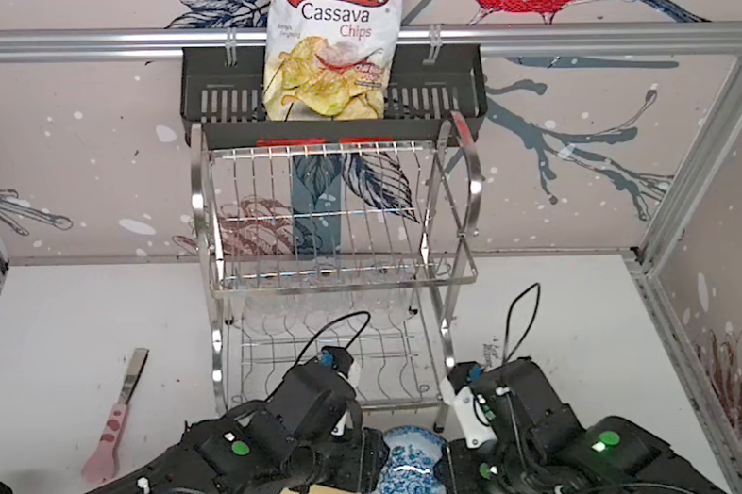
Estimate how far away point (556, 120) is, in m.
1.084
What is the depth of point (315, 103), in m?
0.885
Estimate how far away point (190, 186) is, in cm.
75.7
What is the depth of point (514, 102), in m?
1.049
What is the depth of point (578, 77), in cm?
101.0
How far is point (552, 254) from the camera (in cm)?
128.2
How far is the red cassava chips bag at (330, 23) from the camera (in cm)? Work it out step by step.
Opposite edges: (265, 16), (396, 30)
Real size ≈ 16.7 cm
Size in pixels = √((396 - 265)² + (30 - 16)²) = 132 px
Focal length ≈ 690 px
Depth = focal length · real size / size in pixels = 690 · 16.7 / 132 = 87.3 cm
